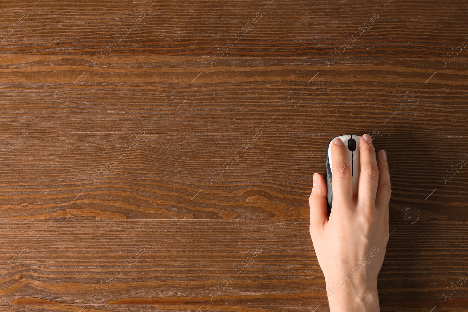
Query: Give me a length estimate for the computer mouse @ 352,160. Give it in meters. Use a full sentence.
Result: The estimate for the length of the computer mouse @ 352,160 is 0.092 meters.
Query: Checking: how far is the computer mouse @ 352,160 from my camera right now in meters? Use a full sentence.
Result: The depth of the computer mouse @ 352,160 is 0.423 meters.
